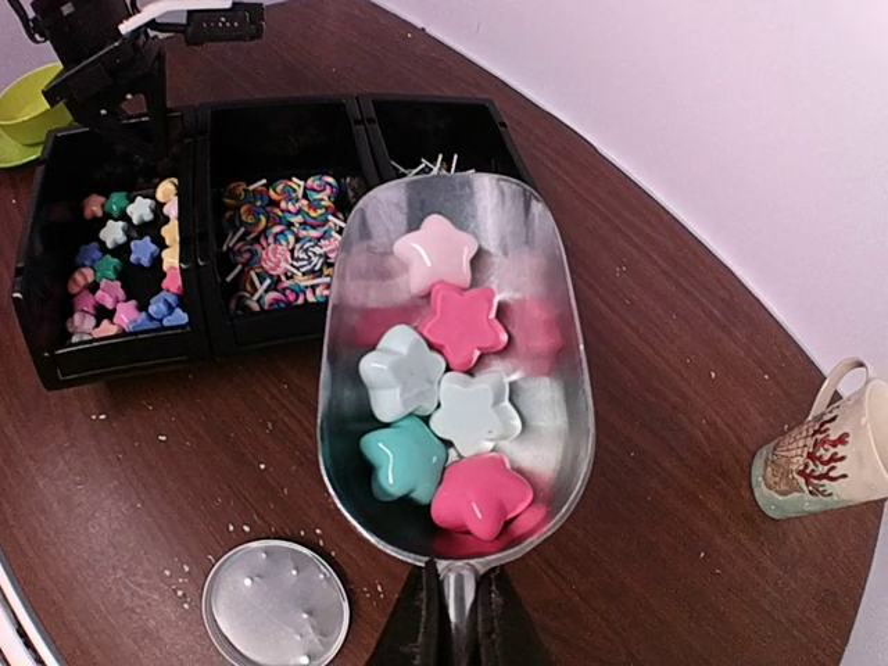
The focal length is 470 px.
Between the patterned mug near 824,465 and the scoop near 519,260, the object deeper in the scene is the patterned mug.
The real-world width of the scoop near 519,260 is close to 0.058 meters.
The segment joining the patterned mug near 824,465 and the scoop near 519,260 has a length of 0.337 meters.
